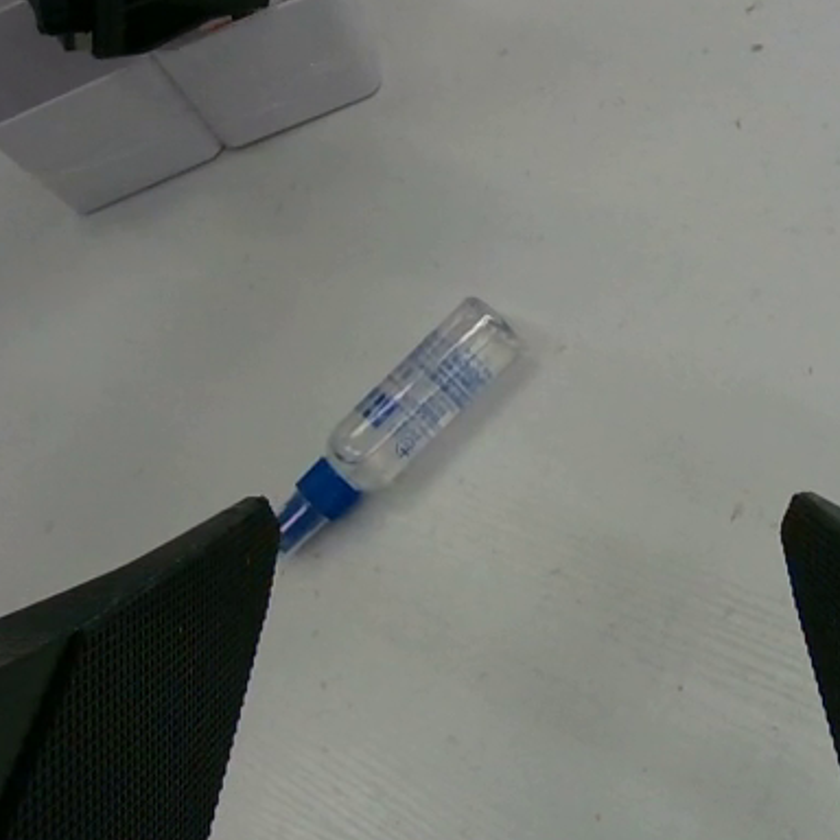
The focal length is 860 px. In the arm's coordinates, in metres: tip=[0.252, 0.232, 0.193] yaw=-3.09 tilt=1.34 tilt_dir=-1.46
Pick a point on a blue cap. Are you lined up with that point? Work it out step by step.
Blue cap: pixel (324, 486)
Going straight down, the gripper lands at: (651, 662)
Offset right in the image ≈ -0.122 m
Offset up in the image ≈ 0.066 m
Image right, in the arm's axes = (cos(yaw), sin(yaw)) = (cos(-3.09), sin(-3.09)) = (-0.999, -0.052)
Image up, in the arm's axes = (-sin(yaw), cos(yaw)) = (0.052, -0.999)
Move = offset right × image right + offset up × image up = -0.122 × (-0.999, -0.052) + 0.066 × (0.052, -0.999) = (0.125, -0.060) m
Goal = tip + move = (0.252, 0.232) + (0.125, -0.060) = (0.377, 0.172) m
Distance to move = √(0.125² + (-0.060)²) = 0.139 m
Lined up (within 0.02 m)? 0.139 ≥ 0.02, so no
